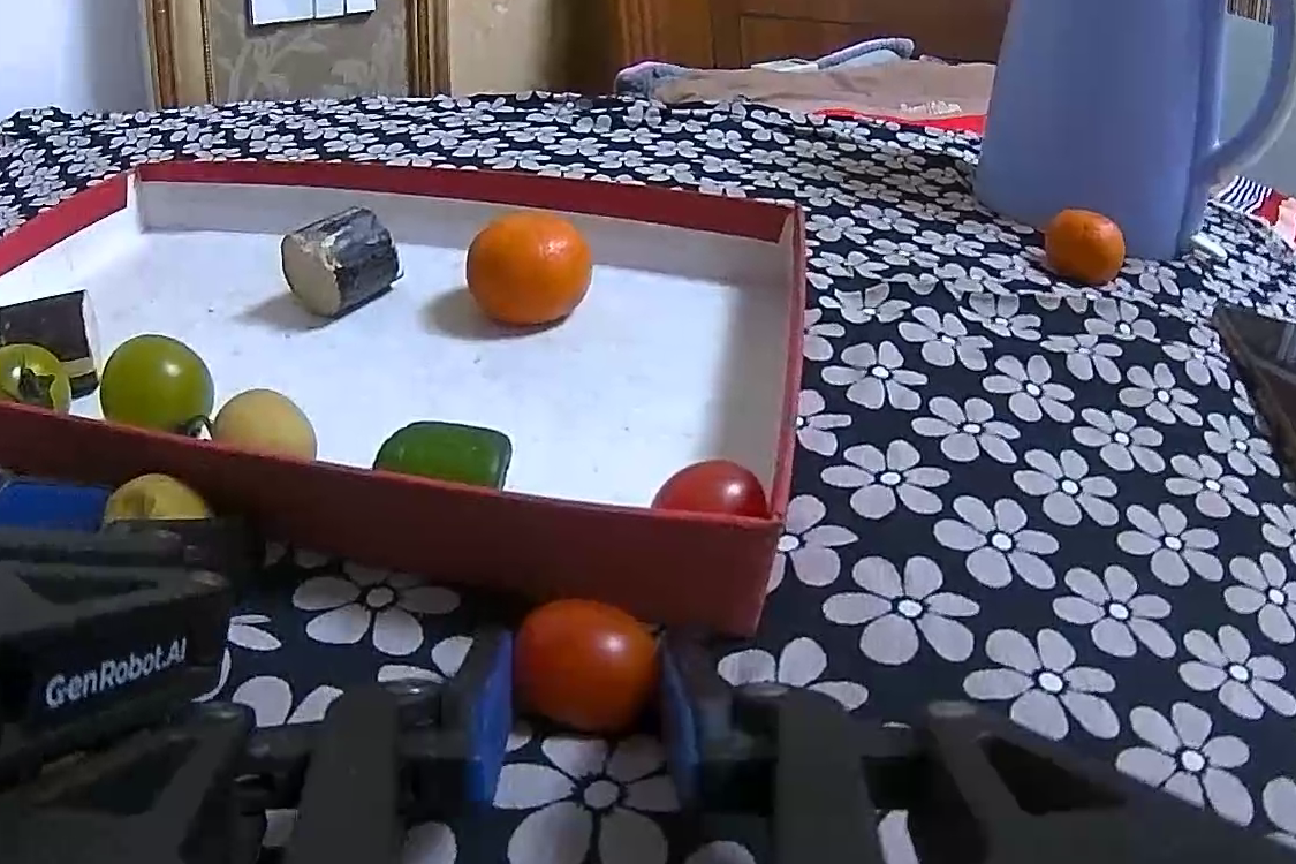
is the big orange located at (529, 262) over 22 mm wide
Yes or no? yes
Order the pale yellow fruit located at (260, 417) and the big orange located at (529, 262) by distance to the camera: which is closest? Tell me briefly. Going with the pale yellow fruit.
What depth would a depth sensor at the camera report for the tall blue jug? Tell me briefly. 383 mm from the camera.
